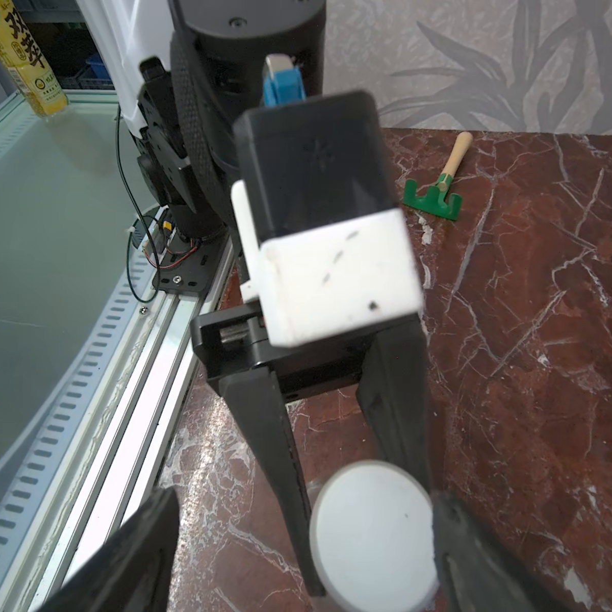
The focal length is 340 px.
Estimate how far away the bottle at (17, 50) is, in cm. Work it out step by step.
Actual size ≈ 6.1 cm
Edge pixels: (1, 61), (34, 40)
Size in the image = √((34 - 1)² + (61 - 40)²) = 39 px
Depth = focal length · actual size / size in the image = 340 · 6.1 / 39 = 53.2 cm
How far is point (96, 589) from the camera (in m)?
0.06
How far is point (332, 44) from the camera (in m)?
0.56
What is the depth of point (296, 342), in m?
0.07
